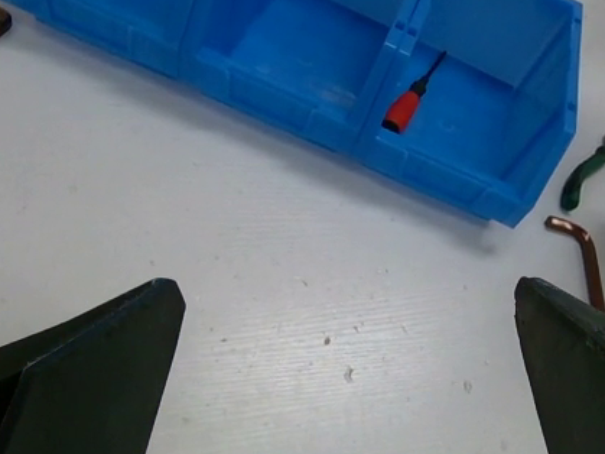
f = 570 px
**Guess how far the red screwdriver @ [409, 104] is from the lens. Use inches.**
20.5 inches

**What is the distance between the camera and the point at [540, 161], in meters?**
0.432 meters

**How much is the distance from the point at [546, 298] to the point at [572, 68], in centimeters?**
40.9 centimeters

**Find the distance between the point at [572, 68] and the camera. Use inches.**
18.0 inches

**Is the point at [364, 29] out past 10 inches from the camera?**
Yep

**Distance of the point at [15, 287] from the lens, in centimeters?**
37.1 centimeters

